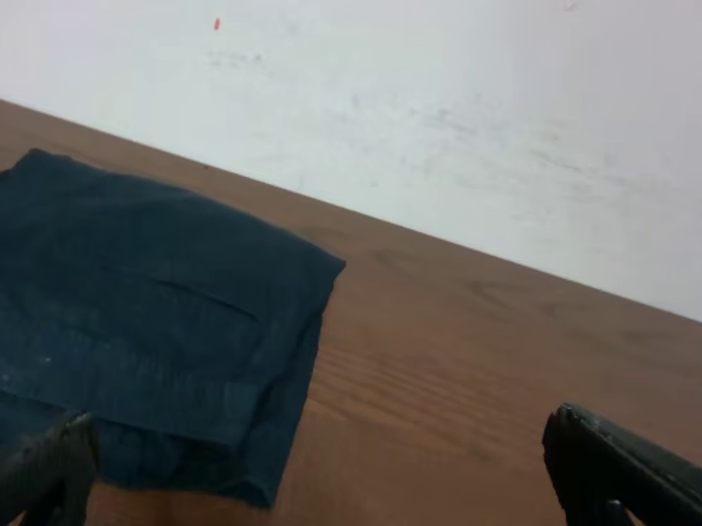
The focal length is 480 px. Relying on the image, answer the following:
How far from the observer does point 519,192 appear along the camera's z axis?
0.590 meters

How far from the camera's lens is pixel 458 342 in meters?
0.441

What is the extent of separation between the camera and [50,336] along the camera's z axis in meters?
0.247

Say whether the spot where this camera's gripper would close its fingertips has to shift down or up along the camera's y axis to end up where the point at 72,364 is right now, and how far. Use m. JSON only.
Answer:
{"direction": "down", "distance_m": 0.020}

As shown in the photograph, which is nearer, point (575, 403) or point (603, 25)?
point (575, 403)

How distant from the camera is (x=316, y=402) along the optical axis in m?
0.325

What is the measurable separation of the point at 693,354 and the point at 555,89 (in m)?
0.354

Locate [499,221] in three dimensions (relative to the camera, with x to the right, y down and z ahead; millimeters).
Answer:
(186, -52, 610)

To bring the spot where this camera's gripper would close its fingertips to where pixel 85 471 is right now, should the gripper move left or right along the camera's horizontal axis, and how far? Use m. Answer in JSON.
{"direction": "left", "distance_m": 0.045}

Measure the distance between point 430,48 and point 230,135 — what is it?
0.251m

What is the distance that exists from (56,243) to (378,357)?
0.247 m

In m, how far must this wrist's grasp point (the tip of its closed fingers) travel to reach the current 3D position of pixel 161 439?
0.174

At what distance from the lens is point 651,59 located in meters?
0.513

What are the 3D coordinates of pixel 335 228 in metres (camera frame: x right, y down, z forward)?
(-0.019, -0.040, 0.554)

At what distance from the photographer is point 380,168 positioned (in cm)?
58.4

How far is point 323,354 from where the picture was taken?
0.368 m

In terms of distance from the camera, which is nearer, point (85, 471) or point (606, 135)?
point (85, 471)

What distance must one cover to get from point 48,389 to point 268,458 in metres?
0.122

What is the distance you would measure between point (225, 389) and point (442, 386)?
0.185m

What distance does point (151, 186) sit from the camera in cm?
38.8

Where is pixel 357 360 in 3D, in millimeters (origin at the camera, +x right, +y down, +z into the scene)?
(4, 77, 376)

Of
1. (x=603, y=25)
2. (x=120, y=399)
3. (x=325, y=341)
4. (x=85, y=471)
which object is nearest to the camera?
(x=85, y=471)

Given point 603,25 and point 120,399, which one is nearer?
point 120,399

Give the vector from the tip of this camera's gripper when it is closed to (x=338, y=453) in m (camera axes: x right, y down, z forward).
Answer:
(-0.002, 0.085, 0.200)

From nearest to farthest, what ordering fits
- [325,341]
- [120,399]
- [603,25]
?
[120,399] < [325,341] < [603,25]

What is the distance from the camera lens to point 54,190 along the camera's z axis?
333 millimetres

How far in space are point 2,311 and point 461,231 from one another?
50.3 centimetres
